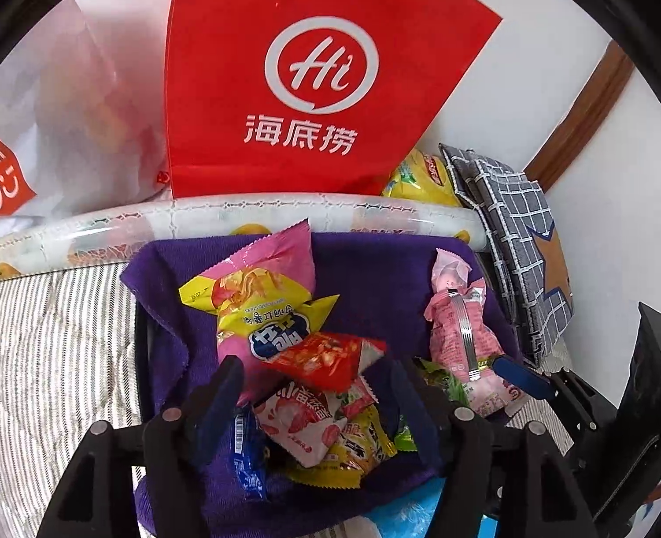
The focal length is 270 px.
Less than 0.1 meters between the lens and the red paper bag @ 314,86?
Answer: no
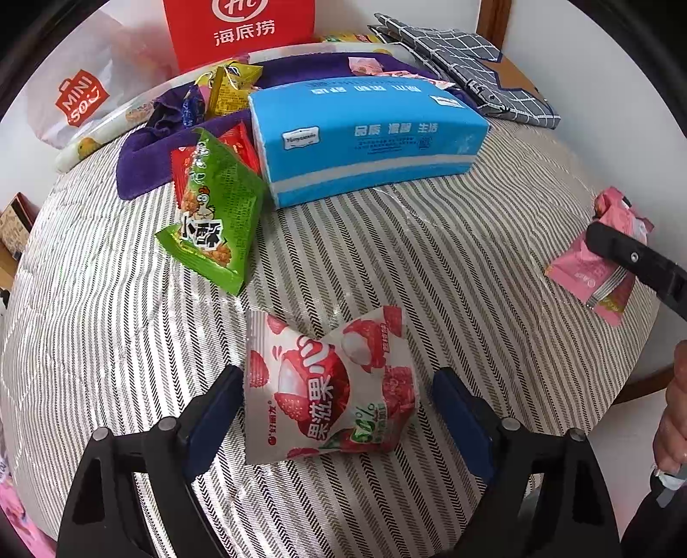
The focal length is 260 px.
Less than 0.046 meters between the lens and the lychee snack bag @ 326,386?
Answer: no
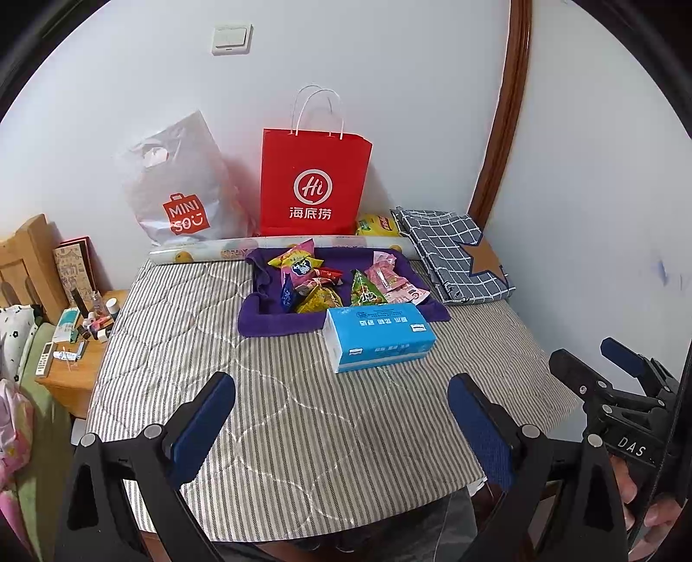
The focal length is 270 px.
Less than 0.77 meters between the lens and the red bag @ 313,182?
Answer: yes
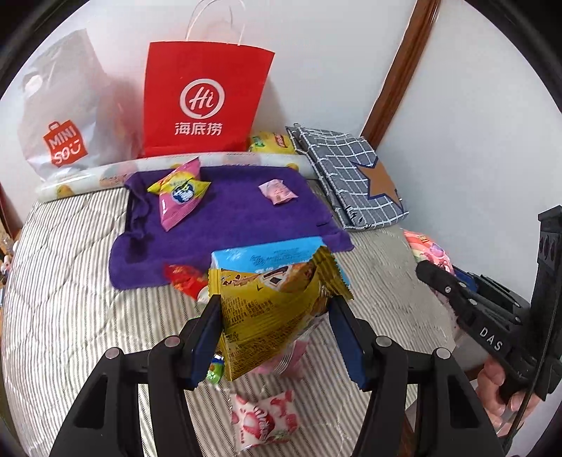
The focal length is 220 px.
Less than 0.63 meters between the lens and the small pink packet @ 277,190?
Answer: yes
